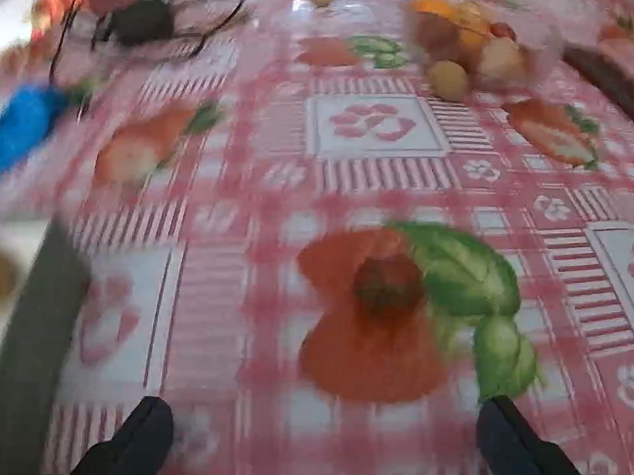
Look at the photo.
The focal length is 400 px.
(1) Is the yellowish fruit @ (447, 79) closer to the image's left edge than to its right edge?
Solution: no
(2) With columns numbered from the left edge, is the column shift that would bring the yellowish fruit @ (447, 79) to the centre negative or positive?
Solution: negative
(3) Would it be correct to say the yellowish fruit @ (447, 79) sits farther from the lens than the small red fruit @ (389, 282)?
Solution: yes
